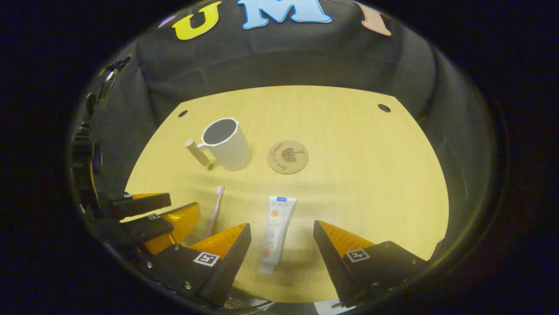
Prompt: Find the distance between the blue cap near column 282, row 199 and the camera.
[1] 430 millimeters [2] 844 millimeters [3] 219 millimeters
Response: 3

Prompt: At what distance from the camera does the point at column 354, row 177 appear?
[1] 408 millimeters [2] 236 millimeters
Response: 2

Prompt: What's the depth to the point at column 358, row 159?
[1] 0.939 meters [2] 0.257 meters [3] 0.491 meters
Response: 2

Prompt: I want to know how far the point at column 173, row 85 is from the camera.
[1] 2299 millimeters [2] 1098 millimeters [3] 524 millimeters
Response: 3

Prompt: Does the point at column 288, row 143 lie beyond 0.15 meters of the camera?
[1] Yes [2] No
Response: 1

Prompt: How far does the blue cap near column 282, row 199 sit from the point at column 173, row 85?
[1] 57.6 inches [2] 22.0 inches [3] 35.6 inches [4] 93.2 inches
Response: 3

